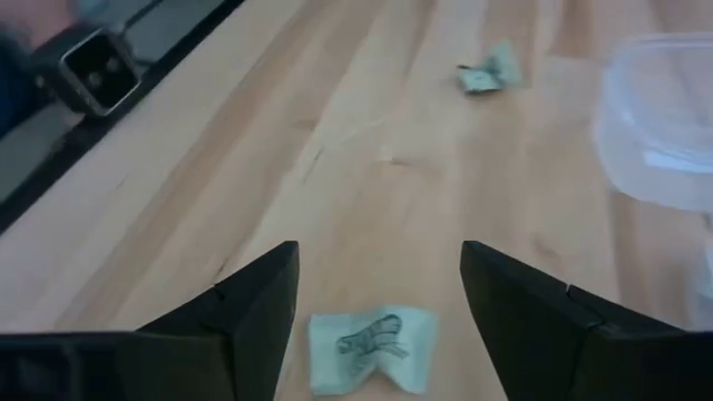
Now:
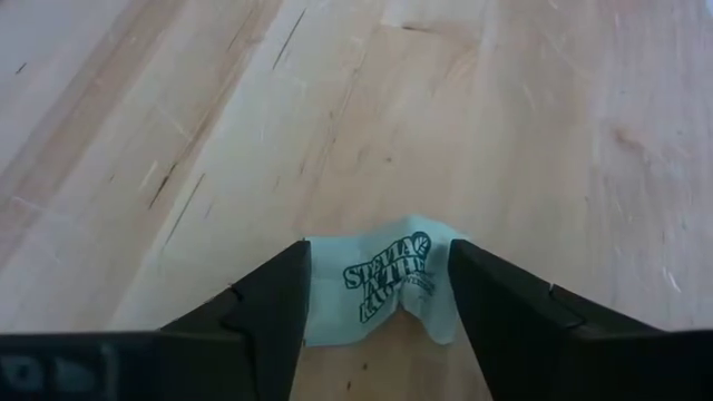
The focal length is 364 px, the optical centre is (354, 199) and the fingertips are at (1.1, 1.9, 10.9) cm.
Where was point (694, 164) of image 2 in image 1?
[592, 268]
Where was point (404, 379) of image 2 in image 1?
out of view
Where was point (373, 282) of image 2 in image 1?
[359, 349]
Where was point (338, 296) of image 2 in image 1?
[332, 359]
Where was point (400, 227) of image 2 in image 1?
[379, 312]
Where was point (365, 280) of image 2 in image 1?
[353, 347]
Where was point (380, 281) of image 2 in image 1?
[364, 348]
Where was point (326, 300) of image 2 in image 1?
[324, 360]
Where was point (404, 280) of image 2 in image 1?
[381, 349]
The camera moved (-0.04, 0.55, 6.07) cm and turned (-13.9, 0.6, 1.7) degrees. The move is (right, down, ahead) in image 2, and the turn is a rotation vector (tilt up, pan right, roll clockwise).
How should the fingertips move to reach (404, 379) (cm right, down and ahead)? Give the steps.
Match in image 1: out of view, so can't triangulate
Depth: about 9.9 cm
Right of the camera = (x - centre x) * depth / focal length = (404 - 354) * 9.9 / 364 = 1.4 cm
Down from the camera = (y - centre y) * depth / focal length = (379 - 199) * 9.9 / 364 = 4.9 cm
From the fingertips = (right, down, depth) - fingertips = (1.4, 4.9, 9.9) - (1.1, 1.9, 10.9) = (0.3, 3.0, -1.0) cm
Would the fingertips close on that exact spot? no
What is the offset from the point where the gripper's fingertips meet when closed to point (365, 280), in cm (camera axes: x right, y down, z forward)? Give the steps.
Match in image 1: (353, 347)
Lens distortion: too large to triangulate
Depth: about 10.2 cm
Right of the camera = (x - centre x) * depth / focal length = (365 - 354) * 10.2 / 364 = 0.3 cm
Down from the camera = (y - centre y) * depth / focal length = (280 - 199) * 10.2 / 364 = 2.3 cm
From the fingertips = (right, down, depth) - fingertips = (0.3, 2.3, 10.2) - (1.1, 1.9, 10.9) = (-0.8, 0.4, -0.7) cm
Would the fingertips close on that exact spot? yes
